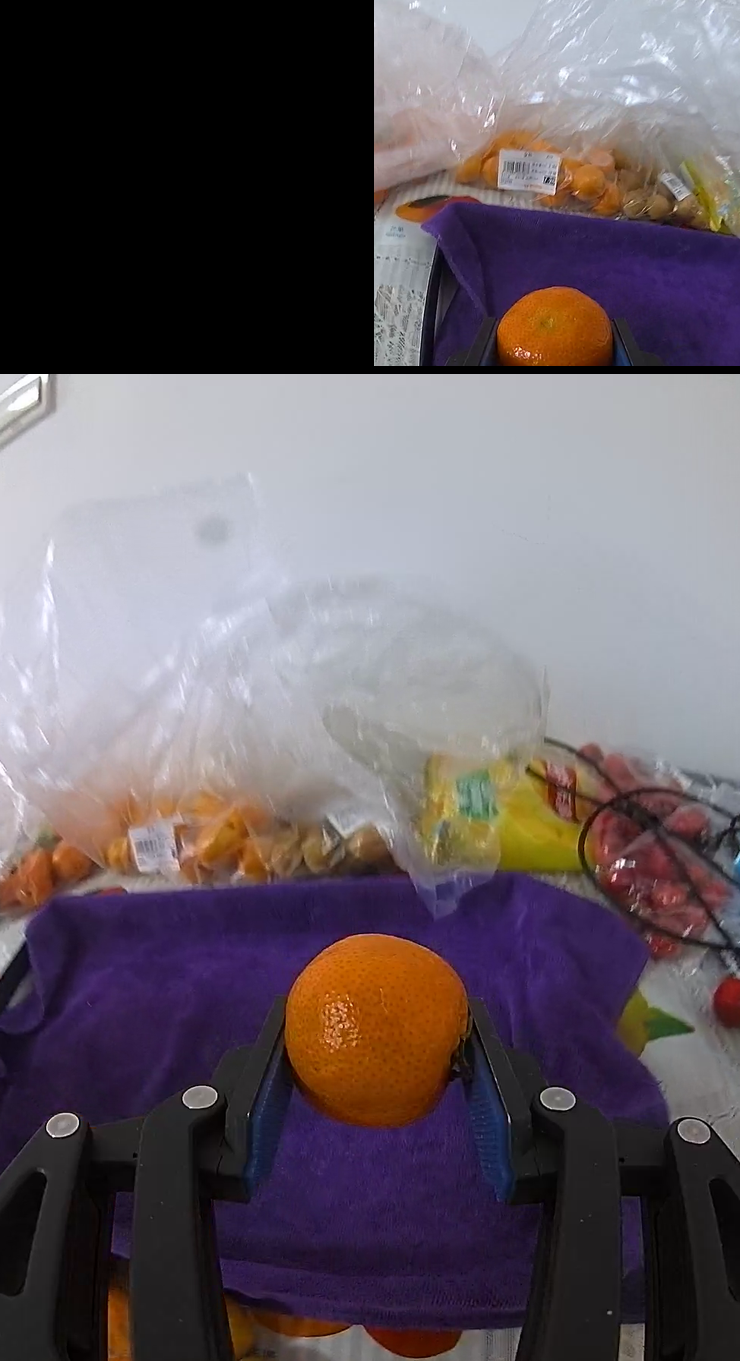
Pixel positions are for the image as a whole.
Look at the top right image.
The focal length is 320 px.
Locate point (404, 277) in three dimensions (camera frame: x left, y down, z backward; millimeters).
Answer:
(104, 60, -187)

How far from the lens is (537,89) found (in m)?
0.162

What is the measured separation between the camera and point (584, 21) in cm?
16.3

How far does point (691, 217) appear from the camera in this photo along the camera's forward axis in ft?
1.022

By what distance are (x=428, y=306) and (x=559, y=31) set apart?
17.1 cm

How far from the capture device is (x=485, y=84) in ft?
0.549

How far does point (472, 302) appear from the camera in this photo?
170 millimetres

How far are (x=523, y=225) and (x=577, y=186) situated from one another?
8.0 centimetres

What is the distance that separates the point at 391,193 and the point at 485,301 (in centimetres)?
14.5

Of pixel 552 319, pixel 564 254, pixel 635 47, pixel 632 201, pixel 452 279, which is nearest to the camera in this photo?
pixel 552 319

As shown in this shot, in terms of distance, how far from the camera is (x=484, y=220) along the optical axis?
0.212 m

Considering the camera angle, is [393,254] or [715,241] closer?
[393,254]

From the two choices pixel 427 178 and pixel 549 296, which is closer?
pixel 549 296

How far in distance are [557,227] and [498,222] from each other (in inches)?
1.73

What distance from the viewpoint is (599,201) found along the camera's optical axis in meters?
0.295

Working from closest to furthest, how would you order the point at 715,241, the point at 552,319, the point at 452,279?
1. the point at 552,319
2. the point at 452,279
3. the point at 715,241

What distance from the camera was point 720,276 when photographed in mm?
267

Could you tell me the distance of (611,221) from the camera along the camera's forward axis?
240mm

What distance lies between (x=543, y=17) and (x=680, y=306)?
234mm

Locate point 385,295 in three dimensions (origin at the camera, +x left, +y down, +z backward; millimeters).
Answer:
(111, 68, -171)

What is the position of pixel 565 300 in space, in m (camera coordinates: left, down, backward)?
(-0.003, 0.040, -0.103)

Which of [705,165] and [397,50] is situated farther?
[705,165]

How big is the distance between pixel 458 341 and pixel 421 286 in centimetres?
6.0
